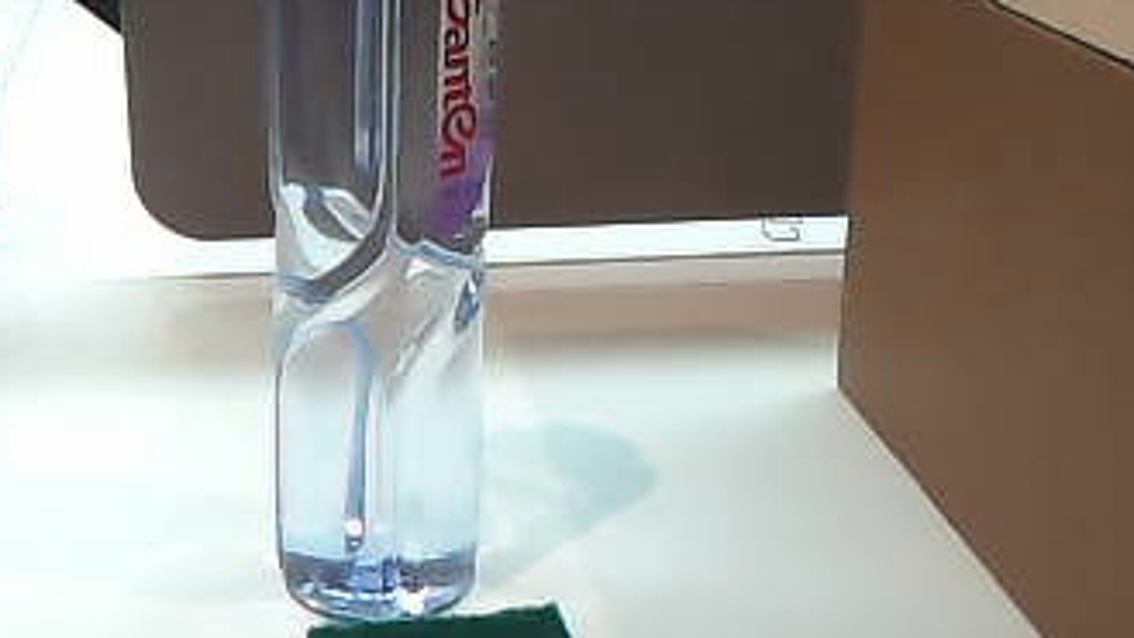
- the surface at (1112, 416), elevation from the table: 8.3 centimeters
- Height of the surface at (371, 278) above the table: 10.9 centimeters
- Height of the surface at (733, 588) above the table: 0.0 centimeters
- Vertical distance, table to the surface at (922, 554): 0.0 centimeters
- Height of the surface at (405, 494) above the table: 4.1 centimeters
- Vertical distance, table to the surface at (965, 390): 5.1 centimeters
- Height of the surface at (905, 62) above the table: 14.1 centimeters
